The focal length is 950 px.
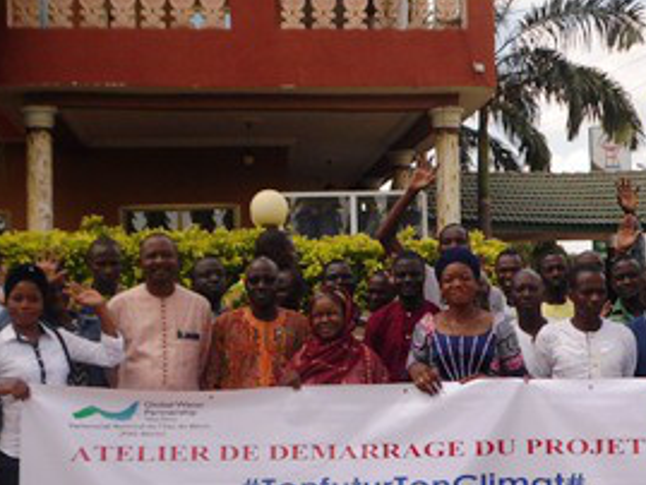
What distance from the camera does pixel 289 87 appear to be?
10.7 metres

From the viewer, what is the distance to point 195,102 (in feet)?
36.4

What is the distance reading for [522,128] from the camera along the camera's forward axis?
57.8 feet

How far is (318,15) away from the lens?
35.5 ft

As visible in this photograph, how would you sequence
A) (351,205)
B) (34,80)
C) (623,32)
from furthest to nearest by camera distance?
(623,32) > (351,205) > (34,80)

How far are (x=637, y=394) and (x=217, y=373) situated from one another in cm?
173

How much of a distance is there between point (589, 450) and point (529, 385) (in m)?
0.33

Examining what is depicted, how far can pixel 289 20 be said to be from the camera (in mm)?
10794

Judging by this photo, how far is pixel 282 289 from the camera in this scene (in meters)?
4.28

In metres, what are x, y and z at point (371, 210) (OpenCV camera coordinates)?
(0.66, -0.43, 12.80)

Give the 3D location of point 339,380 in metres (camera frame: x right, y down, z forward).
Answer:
(0.07, 0.55, 3.82)

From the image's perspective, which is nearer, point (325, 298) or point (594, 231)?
point (325, 298)

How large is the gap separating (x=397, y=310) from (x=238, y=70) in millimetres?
6956

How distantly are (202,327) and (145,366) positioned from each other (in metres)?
0.30

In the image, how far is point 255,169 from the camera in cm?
1383

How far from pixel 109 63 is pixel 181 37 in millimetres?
817

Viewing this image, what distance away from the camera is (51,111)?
430 inches

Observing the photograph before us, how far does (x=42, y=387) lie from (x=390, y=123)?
30.0ft

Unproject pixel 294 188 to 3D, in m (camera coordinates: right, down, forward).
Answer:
(-0.48, -0.95, 17.05)

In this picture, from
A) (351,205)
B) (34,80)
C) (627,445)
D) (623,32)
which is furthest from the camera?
(623,32)

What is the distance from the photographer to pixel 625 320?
14.9 feet

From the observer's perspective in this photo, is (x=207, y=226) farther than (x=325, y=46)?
Yes

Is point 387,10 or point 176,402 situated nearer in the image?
point 176,402
